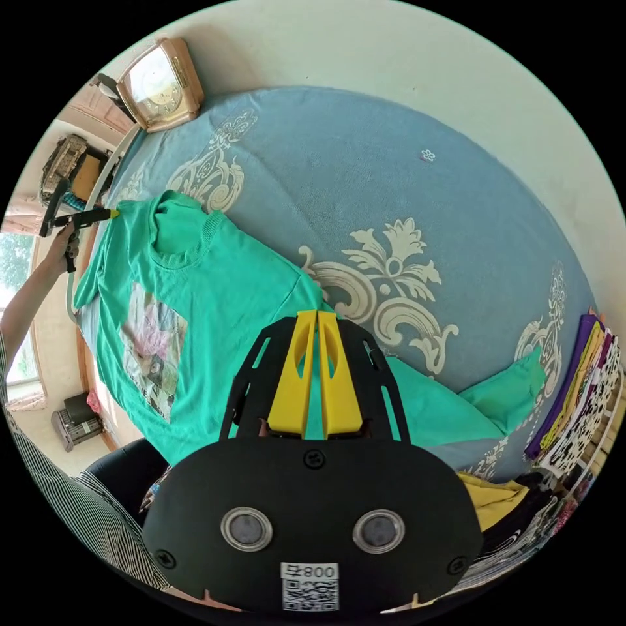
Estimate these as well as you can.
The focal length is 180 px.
Does point 165,397 lie farther from the camera than point 407,260? Answer yes or no.
yes
Taking depth into account, what's the distance between point 407,260 and point 437,195? Tell me briefly.
Roughly 12.8 centimetres in a straight line.
Please determine whether point 437,195 is closer to the camera than point 154,335. Answer yes or no.
yes
What's the extra depth of point 292,169 beyond point 436,198? Tell me briefly.
Point 292,169 is farther by 3.3 centimetres.
I'd like the distance from the camera to point 277,402. Tell me briefly.
Its depth is about 6.6 centimetres.
Between point 436,198 and point 154,335, how far is it? Tell me briefly.
Somewhere around 58.1 centimetres.
How far is it from point 292,169 over to point 165,397? Tell me briefly.
Straight line: 51.3 centimetres.
